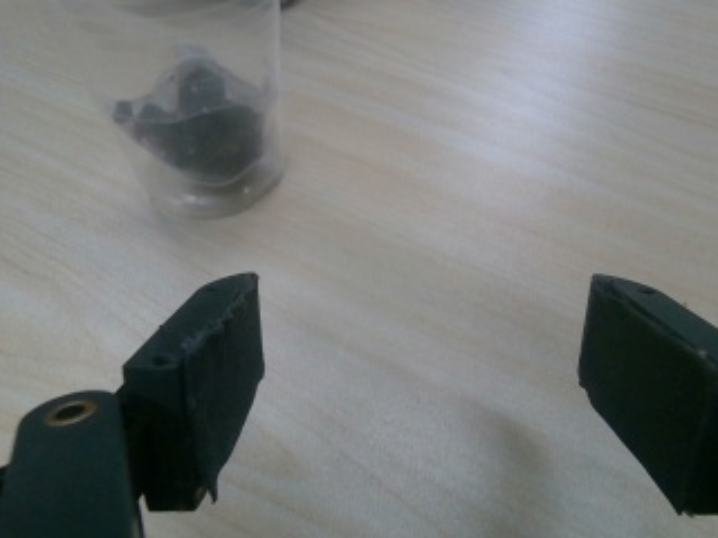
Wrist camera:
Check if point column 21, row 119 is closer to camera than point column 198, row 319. Nope
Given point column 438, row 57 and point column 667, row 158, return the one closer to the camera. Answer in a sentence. Of point column 438, row 57 and point column 667, row 158, the one in front from the camera's view is point column 667, row 158.
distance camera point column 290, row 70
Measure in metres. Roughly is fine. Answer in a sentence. Seen from the camera, point column 290, row 70 lies at a depth of 0.22 m.
